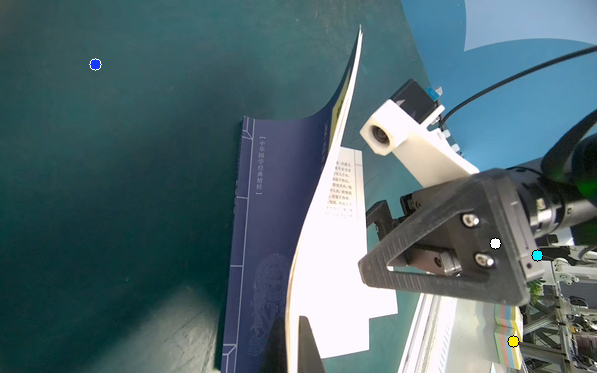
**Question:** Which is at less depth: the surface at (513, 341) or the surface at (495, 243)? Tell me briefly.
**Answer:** Closer: the surface at (495, 243)

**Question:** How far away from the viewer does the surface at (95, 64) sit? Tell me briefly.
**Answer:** It's about 12.1 cm away.

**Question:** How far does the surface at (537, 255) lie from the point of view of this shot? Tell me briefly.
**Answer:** Close to 11.9 cm.

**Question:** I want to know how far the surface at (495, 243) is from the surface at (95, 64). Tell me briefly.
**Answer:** About 25.0 cm.

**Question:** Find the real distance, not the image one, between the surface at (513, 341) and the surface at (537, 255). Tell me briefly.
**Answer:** About 59.9 cm apart.

